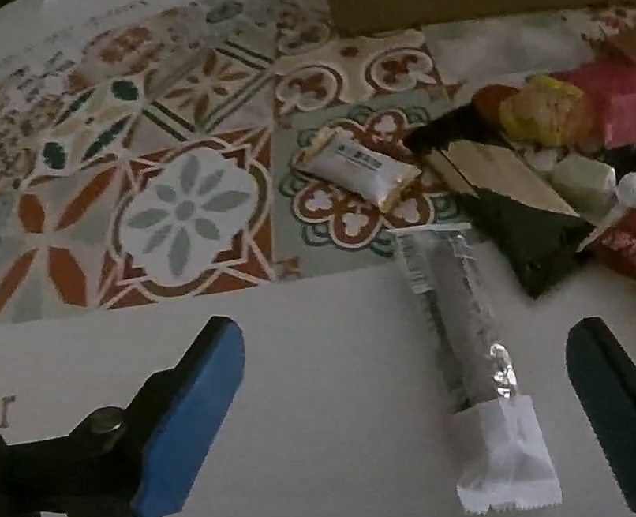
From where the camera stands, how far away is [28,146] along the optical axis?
0.305m

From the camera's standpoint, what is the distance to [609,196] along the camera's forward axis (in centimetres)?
16.3

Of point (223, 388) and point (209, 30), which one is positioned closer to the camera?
point (223, 388)

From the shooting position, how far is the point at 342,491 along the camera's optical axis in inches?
5.69

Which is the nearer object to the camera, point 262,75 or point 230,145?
point 230,145

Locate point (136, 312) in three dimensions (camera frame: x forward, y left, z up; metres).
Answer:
(0.201, 0.079, -0.025)

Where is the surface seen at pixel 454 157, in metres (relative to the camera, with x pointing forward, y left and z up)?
(0.192, -0.056, 0.041)

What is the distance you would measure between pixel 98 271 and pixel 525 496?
202 mm

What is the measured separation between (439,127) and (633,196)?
0.289 ft

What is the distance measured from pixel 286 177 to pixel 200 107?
89 millimetres

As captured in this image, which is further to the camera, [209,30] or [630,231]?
[209,30]

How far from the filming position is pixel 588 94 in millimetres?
178

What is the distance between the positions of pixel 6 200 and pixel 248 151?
18.0 centimetres

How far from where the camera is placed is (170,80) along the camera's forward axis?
0.299 metres

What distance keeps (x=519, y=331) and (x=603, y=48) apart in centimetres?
18.3

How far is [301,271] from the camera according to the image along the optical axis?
0.193 metres

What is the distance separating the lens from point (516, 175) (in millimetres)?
180

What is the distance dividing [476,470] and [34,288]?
22.2cm

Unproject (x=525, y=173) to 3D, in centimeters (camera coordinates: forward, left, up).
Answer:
(18.0, -8.3, 3.3)

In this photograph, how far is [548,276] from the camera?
16.1cm

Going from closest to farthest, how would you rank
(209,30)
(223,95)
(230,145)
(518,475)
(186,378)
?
(186,378) → (518,475) → (230,145) → (223,95) → (209,30)

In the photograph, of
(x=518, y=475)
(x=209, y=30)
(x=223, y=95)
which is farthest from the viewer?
(x=209, y=30)

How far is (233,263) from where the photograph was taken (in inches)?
8.01
